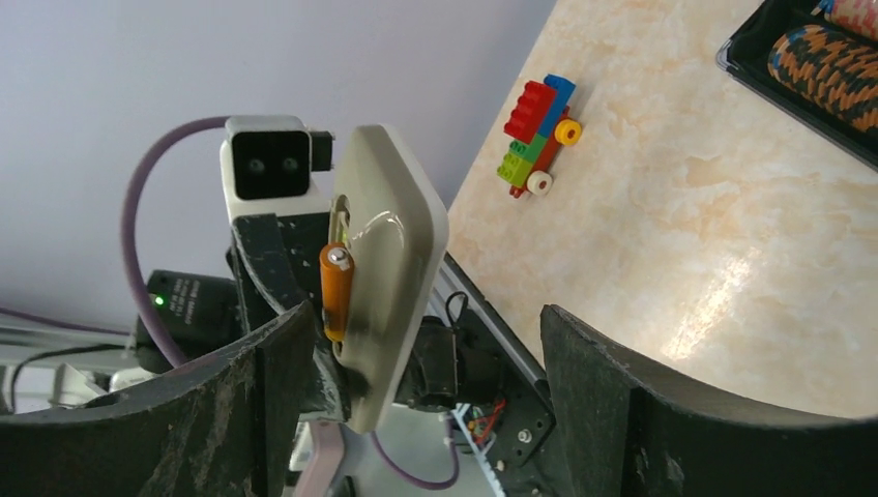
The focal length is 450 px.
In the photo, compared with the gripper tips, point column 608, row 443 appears lower.
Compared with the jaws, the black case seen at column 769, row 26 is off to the right.
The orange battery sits 3.8 centimeters from the gripper's fingertips.
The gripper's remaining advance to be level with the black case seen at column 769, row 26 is 26.1 centimeters.
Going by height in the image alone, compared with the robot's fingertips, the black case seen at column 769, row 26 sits higher.
